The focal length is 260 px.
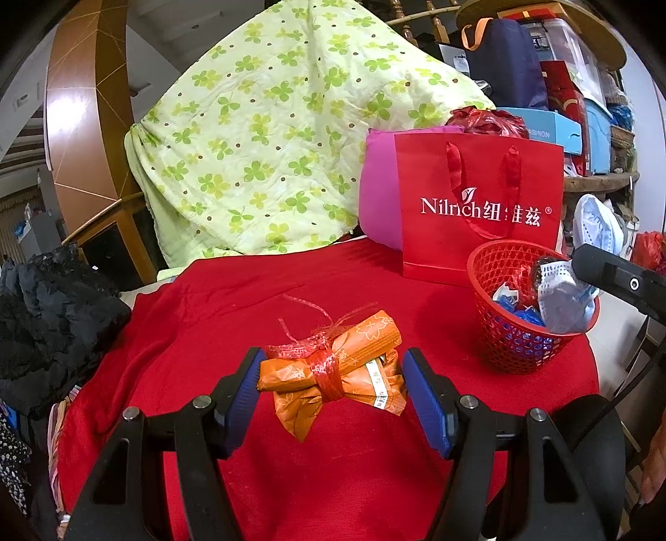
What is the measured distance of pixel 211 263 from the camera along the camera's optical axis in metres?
0.765

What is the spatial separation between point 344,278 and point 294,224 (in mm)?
436

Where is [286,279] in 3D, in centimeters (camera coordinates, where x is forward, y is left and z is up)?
(73.0, 13.2, 1.8)

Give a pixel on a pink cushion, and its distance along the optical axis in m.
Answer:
(379,192), 0.694 m

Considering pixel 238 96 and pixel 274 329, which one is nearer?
pixel 274 329

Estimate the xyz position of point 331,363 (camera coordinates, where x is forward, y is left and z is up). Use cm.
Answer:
(10.8, 0.0, -3.4)

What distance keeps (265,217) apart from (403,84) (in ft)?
2.391

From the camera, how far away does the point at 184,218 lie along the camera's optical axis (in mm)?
984

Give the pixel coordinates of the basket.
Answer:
[512, 346]

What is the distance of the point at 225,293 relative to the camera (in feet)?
2.348

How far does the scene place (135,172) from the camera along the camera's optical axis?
32.36 inches

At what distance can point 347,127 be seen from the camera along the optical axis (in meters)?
0.802

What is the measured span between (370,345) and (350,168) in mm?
941

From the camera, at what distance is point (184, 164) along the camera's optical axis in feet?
2.906

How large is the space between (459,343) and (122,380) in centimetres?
74.7

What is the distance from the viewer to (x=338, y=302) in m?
0.581

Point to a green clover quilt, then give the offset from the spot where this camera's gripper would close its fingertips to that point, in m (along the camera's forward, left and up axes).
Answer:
(271,137), offset (0.818, 0.262, 0.671)

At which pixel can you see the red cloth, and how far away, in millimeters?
(208, 316), 651 millimeters

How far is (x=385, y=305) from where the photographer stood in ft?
1.753

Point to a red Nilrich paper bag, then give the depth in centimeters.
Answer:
(479,208), 43.0 centimeters

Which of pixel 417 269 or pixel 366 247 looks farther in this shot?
pixel 366 247

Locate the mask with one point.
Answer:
(560,298)

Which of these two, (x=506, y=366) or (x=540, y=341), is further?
(x=506, y=366)
